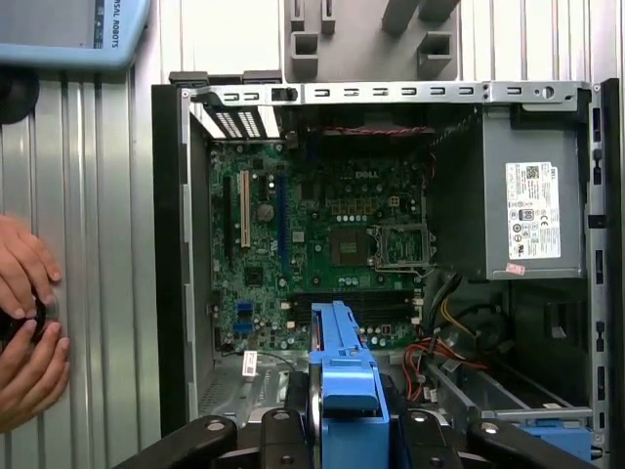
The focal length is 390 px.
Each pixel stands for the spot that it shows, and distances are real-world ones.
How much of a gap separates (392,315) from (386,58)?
0.994ft

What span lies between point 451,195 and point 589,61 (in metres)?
0.28

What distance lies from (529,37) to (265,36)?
322 millimetres

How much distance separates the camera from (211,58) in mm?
459

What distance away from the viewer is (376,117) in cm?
30.3

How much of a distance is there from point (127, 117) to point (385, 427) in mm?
465

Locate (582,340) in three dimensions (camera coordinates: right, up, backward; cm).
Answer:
(21.7, -8.1, -30.7)

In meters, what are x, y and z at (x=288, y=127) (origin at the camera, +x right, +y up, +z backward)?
(-0.024, 0.113, -0.389)

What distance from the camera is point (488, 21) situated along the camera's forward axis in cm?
46.6

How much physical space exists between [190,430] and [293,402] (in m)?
0.04

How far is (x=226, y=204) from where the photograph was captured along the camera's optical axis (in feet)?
1.45

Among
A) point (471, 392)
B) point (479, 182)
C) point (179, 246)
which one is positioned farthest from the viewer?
point (471, 392)

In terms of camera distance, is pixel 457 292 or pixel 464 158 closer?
pixel 464 158

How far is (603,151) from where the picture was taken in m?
0.30

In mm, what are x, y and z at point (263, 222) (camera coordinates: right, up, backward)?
(-56, 20, -443)

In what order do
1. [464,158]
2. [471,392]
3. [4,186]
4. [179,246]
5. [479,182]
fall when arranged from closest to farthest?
[179,246] < [479,182] < [464,158] < [471,392] < [4,186]

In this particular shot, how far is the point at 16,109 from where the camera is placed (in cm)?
44.8

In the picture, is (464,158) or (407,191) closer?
(464,158)

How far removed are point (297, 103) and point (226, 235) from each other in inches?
7.84

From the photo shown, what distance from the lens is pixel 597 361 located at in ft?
0.99

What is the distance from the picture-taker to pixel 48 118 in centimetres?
45.5

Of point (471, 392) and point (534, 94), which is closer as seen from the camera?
point (534, 94)

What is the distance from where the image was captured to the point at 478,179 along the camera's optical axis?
319mm
